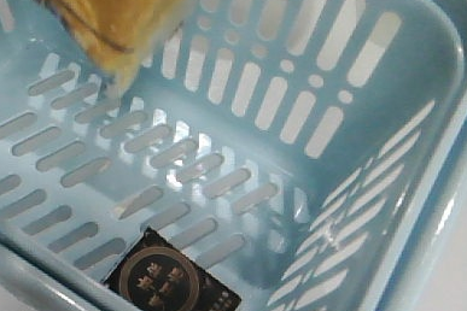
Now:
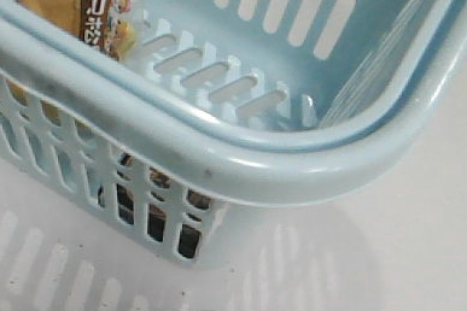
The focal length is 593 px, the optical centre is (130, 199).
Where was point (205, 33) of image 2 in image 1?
[201, 123]
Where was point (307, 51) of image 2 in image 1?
[298, 148]
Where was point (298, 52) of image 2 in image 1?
[290, 148]
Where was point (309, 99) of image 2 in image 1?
[302, 193]
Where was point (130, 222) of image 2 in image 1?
out of view
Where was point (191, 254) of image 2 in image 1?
out of view
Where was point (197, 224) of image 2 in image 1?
out of view
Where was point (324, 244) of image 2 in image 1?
out of view
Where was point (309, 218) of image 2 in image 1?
out of view
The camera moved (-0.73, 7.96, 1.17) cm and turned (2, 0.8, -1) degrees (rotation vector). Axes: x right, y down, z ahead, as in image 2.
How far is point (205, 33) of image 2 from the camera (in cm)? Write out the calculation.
In image 1: (201, 123)
Lens distortion: small
With the camera's turn undone = (201, 123) rotated by (-2, -0.8, 1) degrees = (193, 145)
Disparity in y = 145 - 33 = 112 px
Pixels from centre = 145 - 199 = -54 px
Depth = (focal length * move down - pixels from centre * move ahead) / disparity = (593 * 7.96 - (-54) * 1.17) / 112 = (4720.28 - (-63.18)) / 112 = 4783.46 / 112 = 42.7 cm
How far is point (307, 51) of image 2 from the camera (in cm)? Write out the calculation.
In image 1: (298, 148)
Lens distortion: small
With the camera's turn undone = (298, 148) rotated by (-2, -0.8, 1) degrees = (289, 172)
Disparity in y = 172 - 51 = 121 px
Pixels from centre = 172 - 199 = -27 px
Depth = (focal length * move down - pixels from centre * move ahead) / disparity = (593 * 7.96 - (-27) * 1.17) / 121 = (4720.28 - (-31.59)) / 121 = 4751.87 / 121 = 39.3 cm
